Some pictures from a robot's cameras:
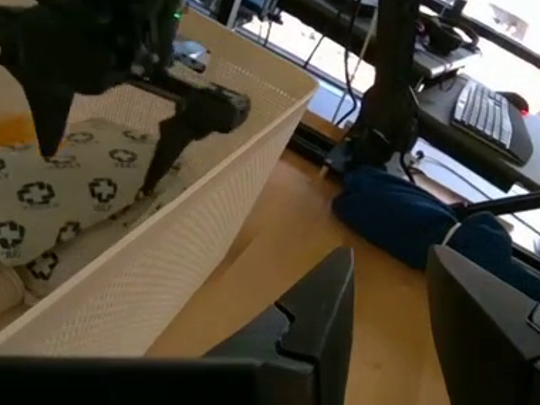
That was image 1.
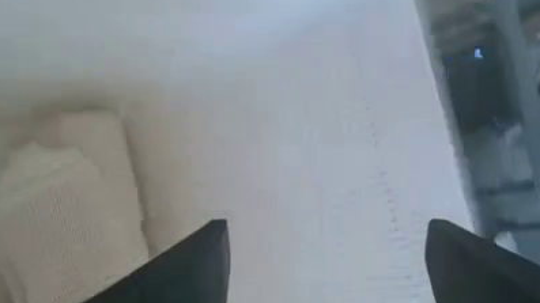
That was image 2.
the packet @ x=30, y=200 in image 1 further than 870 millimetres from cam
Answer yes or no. No.
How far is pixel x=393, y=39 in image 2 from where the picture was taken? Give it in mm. About 157 millimetres.
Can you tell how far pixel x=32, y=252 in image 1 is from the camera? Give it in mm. The camera is 355 millimetres from pixel x=32, y=252 in image 1.
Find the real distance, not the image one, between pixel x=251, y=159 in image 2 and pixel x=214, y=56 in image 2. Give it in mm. The distance is about 53 millimetres.
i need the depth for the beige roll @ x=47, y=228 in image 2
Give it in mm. 220 millimetres or so.
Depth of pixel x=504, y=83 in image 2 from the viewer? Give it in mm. About 2394 millimetres from the camera.
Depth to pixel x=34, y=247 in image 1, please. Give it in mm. Around 356 millimetres.
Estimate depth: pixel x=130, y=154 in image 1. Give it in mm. Depth: 448 millimetres.
